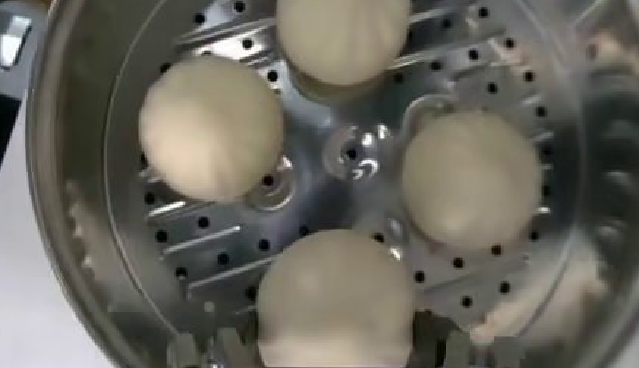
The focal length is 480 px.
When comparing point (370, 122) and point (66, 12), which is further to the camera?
point (370, 122)

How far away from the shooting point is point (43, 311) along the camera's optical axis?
399 mm

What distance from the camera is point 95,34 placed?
9.17 inches

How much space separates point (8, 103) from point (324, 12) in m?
0.862

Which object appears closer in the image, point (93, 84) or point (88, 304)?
point (88, 304)

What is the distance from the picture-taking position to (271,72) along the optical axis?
283 mm

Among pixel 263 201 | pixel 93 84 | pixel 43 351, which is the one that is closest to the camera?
pixel 93 84

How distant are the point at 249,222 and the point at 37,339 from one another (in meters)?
0.261

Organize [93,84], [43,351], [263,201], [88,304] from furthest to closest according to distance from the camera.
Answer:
1. [43,351]
2. [263,201]
3. [93,84]
4. [88,304]

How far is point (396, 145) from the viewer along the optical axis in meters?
0.278

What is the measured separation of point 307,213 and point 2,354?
31.5 centimetres

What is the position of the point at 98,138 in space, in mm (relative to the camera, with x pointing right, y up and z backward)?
(-117, 24, -252)

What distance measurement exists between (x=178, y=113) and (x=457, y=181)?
0.141 metres

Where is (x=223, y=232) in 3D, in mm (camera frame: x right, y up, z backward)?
(-54, -27, -269)

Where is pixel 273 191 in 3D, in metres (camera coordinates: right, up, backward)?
(-0.026, -0.004, -0.274)

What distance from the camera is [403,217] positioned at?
274 mm

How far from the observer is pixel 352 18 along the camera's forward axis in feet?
0.798

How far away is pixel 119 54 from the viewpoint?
0.844ft

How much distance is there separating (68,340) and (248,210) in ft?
0.802

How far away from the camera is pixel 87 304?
206 mm

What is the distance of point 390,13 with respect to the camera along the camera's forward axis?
25.0 centimetres

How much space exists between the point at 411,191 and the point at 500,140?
0.169 feet
